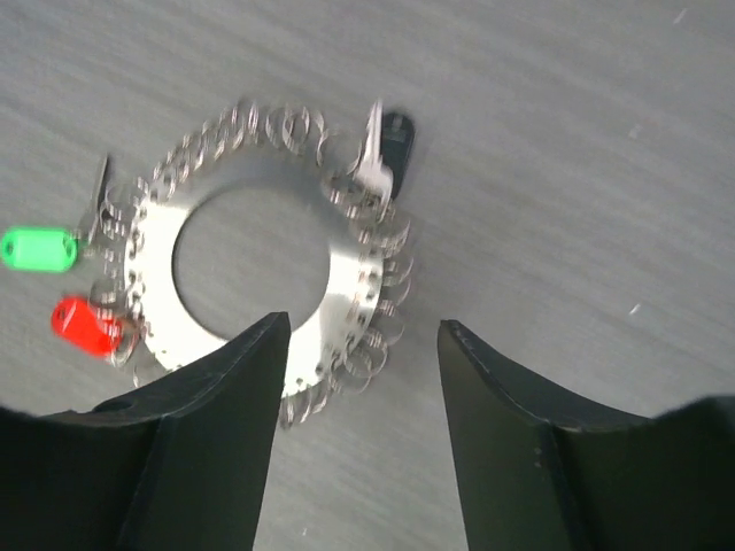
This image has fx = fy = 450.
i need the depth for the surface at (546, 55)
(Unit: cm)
~23.2 cm

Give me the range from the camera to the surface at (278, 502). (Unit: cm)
~23.2 cm

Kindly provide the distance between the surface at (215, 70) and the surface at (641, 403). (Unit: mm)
~282 mm

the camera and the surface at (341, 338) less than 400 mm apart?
yes

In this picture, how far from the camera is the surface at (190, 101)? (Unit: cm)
~24.4 cm

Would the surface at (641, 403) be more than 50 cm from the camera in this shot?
no

